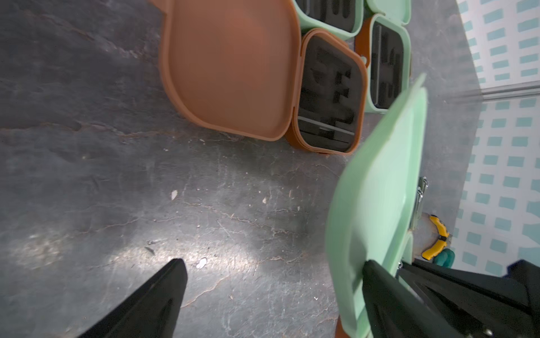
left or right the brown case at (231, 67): left
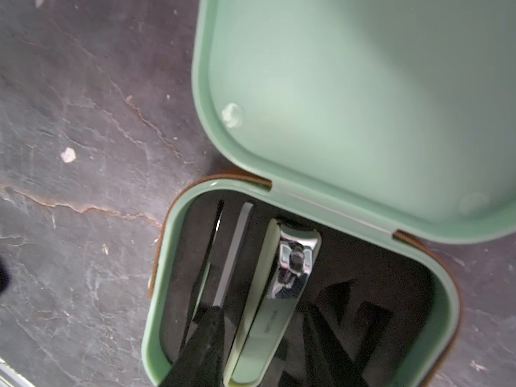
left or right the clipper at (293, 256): right
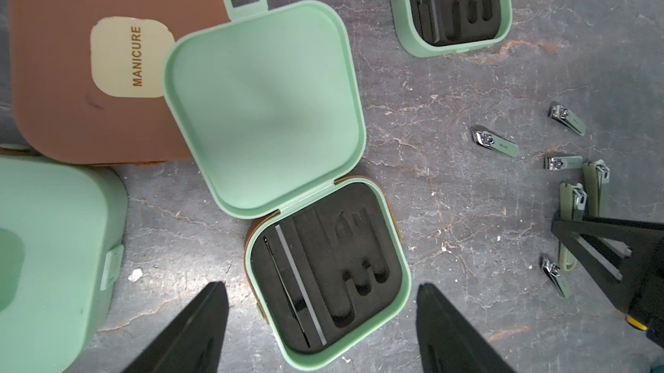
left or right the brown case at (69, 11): left
